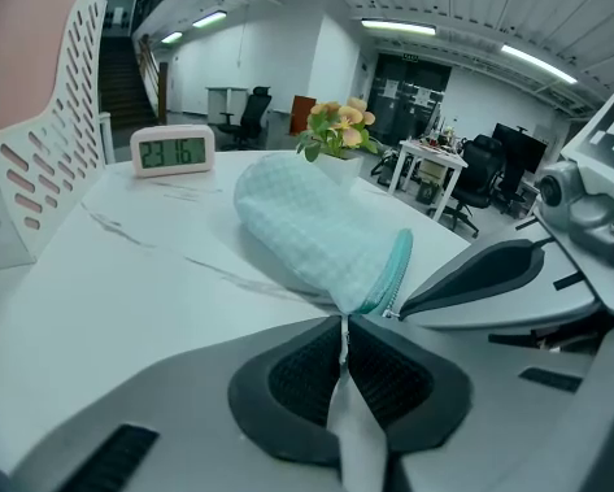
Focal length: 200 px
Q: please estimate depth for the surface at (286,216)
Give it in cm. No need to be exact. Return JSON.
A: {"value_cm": 17}
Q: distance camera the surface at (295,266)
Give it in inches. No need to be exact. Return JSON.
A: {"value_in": 6}
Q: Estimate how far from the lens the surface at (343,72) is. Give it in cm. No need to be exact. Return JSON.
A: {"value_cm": 266}
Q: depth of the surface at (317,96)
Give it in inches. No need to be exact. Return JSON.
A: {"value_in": 103}
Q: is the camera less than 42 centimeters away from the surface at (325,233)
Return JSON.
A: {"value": true}
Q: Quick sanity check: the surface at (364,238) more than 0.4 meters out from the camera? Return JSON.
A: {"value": false}
